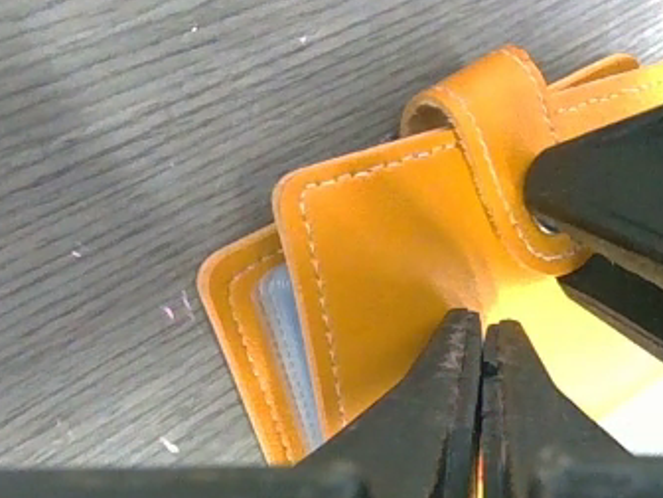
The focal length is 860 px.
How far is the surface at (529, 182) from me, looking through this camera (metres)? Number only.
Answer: 0.138
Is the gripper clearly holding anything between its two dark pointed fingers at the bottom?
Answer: No, the fingertips look closed together over the orange item, with nothing clearly held between them.
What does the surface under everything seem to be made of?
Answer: It seems to be wood or a wood-look laminate with a grey grain.
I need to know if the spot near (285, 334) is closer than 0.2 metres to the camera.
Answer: yes
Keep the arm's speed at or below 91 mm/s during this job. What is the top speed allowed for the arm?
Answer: 91 mm/s
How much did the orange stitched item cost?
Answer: Can't tell from the photo.
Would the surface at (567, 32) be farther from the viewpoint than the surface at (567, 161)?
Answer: yes
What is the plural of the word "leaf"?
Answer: The plural of "leaf" is "leaves".
